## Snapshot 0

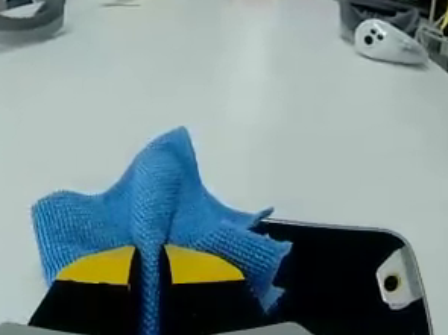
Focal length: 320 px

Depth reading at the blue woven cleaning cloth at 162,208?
~0.134 metres.
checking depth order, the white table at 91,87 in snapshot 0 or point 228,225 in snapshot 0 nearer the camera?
Point 228,225 in snapshot 0.
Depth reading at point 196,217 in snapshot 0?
~0.144 metres.
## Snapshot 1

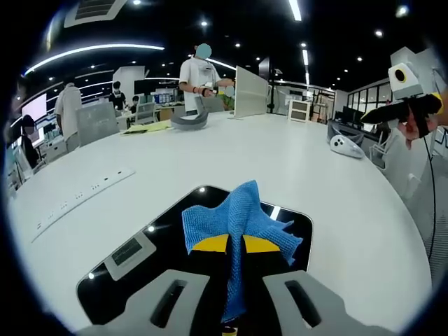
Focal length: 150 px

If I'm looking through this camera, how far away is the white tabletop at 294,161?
~0.319 metres.
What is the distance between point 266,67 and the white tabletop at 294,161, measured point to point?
~1.752 metres.
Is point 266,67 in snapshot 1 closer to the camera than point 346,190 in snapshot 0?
No.
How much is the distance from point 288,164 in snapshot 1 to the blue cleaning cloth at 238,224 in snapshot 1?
~0.222 metres.
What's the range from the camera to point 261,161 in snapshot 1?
~0.306 metres.
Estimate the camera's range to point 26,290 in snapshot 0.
~0.112 metres.
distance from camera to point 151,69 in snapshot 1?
~4.383 metres.
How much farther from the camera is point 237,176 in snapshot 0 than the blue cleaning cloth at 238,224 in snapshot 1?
0.075 metres.
